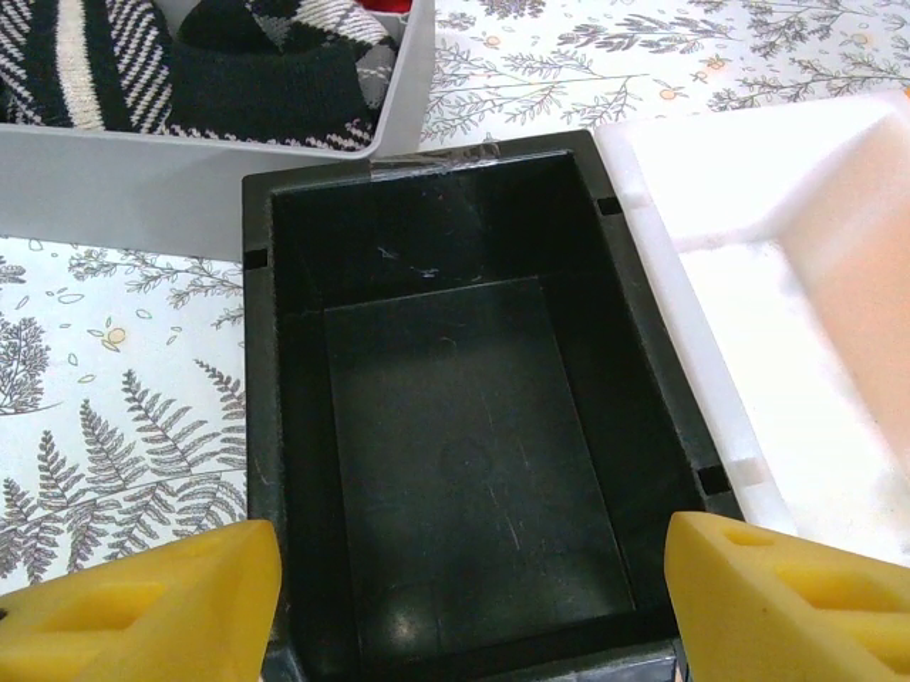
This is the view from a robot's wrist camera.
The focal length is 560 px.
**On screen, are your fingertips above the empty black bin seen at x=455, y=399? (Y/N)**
N

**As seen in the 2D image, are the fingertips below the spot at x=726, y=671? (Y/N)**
N

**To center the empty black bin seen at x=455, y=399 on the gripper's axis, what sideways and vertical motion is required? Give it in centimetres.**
left by 0.4 centimetres, down by 4.9 centimetres

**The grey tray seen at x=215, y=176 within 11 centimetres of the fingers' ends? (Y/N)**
N

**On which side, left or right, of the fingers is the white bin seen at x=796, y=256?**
right

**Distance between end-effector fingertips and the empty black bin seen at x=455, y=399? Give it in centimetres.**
approx. 13.4 centimetres

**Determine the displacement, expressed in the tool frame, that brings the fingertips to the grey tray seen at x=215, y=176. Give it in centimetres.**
left by 9.1 centimetres, up by 3.9 centimetres, forward by 13.6 centimetres

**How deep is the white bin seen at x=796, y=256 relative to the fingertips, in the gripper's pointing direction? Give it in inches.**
approx. 7.0 inches

